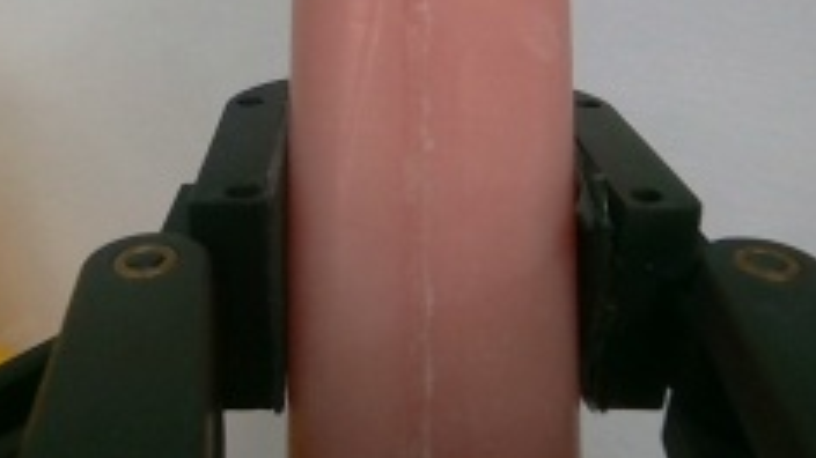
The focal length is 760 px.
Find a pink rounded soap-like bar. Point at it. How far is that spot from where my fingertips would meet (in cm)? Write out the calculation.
Where the fingertips would meet: at (398, 130), depth ≈ 10.8 cm
Pink rounded soap-like bar: at (432, 348), depth ≈ 7.6 cm
Ahead = object depth − fingertip depth = 7.6 − 10.8 = -3.2 cm
Right of the fingertips ≈ 0.2 cm
Down from the fingertips ≈ 2.3 cm
Total distance = √(ahead² + right² + down²) = √((-3.2)² + 0.2² + 2.3²) = 3.9 cm
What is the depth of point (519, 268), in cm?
7.7
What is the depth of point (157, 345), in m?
0.064
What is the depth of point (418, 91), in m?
0.076
